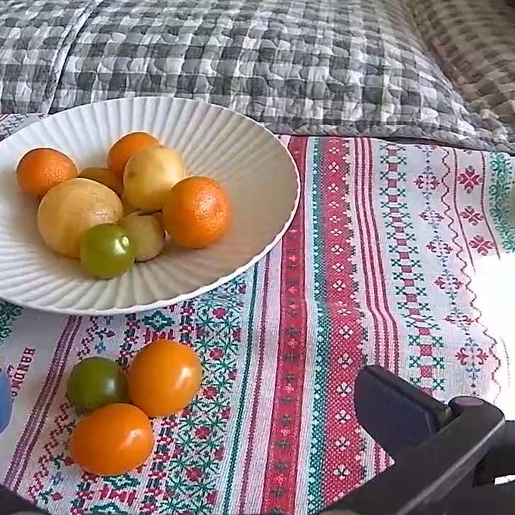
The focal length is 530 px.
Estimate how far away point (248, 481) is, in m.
0.208
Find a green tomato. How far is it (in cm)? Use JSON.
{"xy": [96, 382], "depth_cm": 23.1}
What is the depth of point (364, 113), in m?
0.375
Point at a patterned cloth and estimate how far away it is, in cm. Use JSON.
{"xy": [387, 263], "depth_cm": 29.5}
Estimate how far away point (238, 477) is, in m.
0.209
